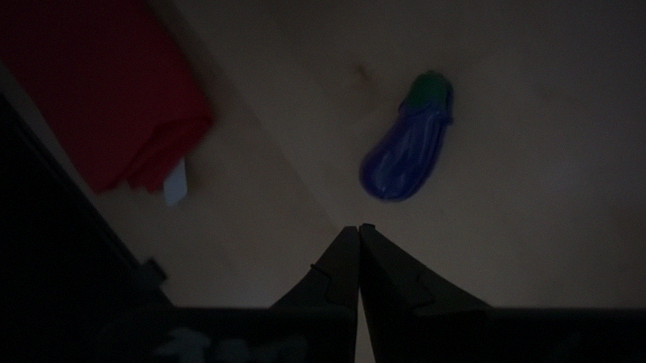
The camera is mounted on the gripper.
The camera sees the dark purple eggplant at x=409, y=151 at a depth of 0.17 m.
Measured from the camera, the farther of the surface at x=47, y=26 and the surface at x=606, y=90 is the surface at x=47, y=26.
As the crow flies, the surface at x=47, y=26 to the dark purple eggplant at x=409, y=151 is 0.26 m.
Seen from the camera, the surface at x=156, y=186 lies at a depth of 0.25 m.
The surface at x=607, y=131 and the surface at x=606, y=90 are 0.02 m apart.
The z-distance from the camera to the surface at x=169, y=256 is 0.28 m.
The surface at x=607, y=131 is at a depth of 0.16 m.
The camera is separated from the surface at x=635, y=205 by 0.17 m.
